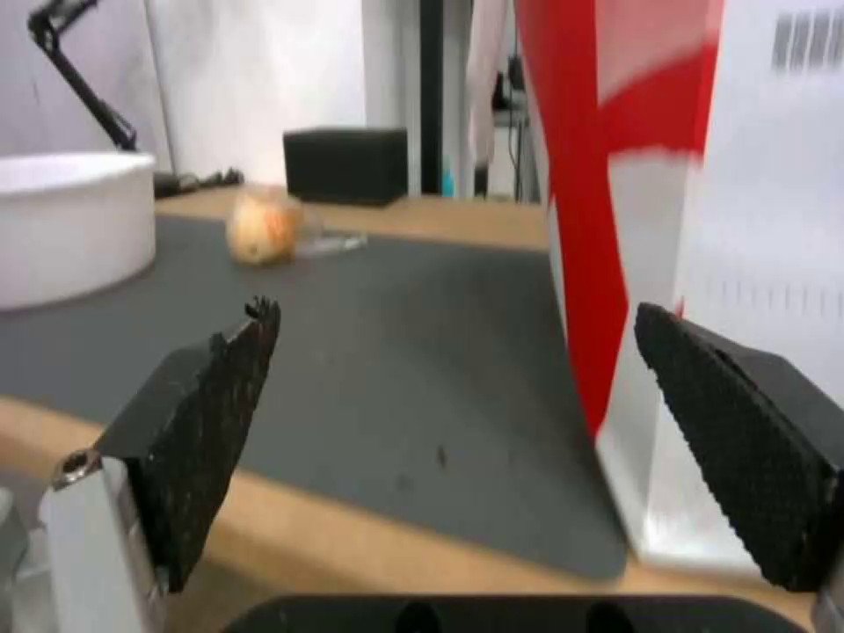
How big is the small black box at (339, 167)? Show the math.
Physical span ≈ 22.9 cm
Opposite edges: (286, 167), (407, 167)
Apparent span = 407 - 286 = 121 px
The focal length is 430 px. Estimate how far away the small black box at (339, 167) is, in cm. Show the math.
Depth = focal length · physical span / apparent span = 430 · 22.9 / 121 = 81.4 cm
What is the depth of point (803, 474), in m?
0.07
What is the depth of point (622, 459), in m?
0.21
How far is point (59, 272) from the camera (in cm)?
43.3
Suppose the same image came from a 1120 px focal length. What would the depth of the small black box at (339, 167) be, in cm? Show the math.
Depth = focal length · physical span / apparent span = 1120 · 22.9 / 121 = 212.0 cm
